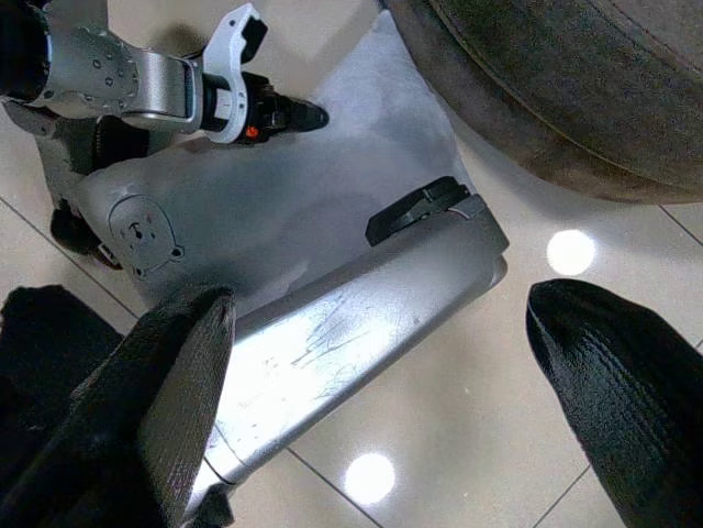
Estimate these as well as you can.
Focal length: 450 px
**Question:** Determine whether pixel (320,361) is positioned farther from the camera than pixel (187,79). Reply YES or NO.
**Answer:** NO

**Question:** Of pixel (526,42) and pixel (156,331), which lies nearer to the camera? Tell me briefly.
**Answer:** Of pixel (156,331) and pixel (526,42), the one nearer the lens is pixel (156,331).

**Question:** Along the viewing direction, how far away is pixel (210,86)? Answer in millimetres. Tell me briefly.
**Answer:** From the lens, pixel (210,86) is about 389 millimeters away.

**Question:** Give me the depth of pixel (490,40). Answer in millimetres. Tell me briefly.
**Answer:** The distance from the camera to pixel (490,40) is 357 millimeters.

**Question:** How far from the camera would you say pixel (412,26) is? Answer in millimetres. Tell me briefly.
**Answer:** The camera sees pixel (412,26) at a depth of 518 millimeters.

**Question:** Distance of pixel (490,40) relative to pixel (526,42)? Answer in millimetres. Tell me briefly.
**Answer:** The Euclidean distance from pixel (526,42) to pixel (490,40) measures 44 millimeters.

**Question:** Give me the direct distance from pixel (156,331) to pixel (187,79). Answer in millimetres. Tell me briefly.
**Answer:** The straight-line distance between pixel (156,331) and pixel (187,79) is 353 millimeters.

